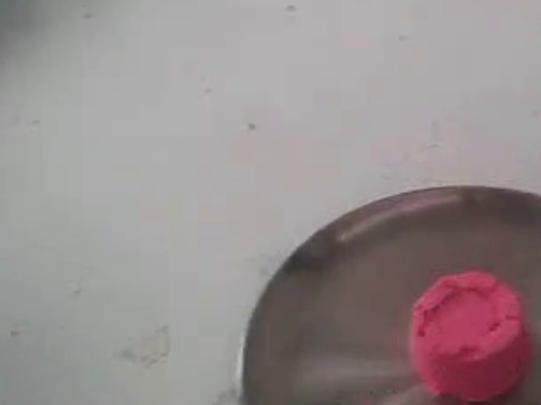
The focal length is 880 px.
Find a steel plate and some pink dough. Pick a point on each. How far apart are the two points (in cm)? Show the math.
Steel plate: at (328, 333), depth ≈ 53.0 cm
Pink dough: at (471, 346), depth ≈ 47.8 cm
Difference in the image plane ≈ 7.8 cm
Depth difference = 53.0 - 47.8 = 5.2 cm
Distance = √(difference in the image plane² + depth difference²) = √(7.8² + 5.2²) = 9.4 cm
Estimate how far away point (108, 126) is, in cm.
69.9
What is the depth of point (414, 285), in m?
0.55
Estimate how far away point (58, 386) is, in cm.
52.9
